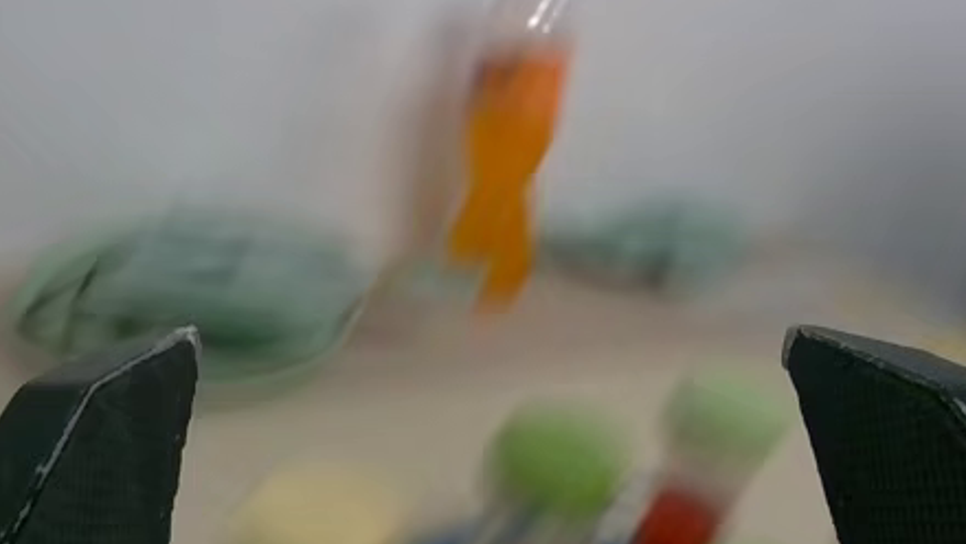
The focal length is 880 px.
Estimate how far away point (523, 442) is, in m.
0.229
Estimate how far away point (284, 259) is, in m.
0.520
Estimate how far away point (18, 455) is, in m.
0.068
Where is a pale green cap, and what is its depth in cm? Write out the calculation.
Pixel: (723, 415)
Endpoints: (676, 391), (776, 446)
Apparent span = sqrt((776 - 676)^2 + (446 - 391)^2) = 114 px
True span ≈ 3.3 cm
Depth = focal length * true span / apparent span = 880 * 3.3 / 114 = 25.5 cm
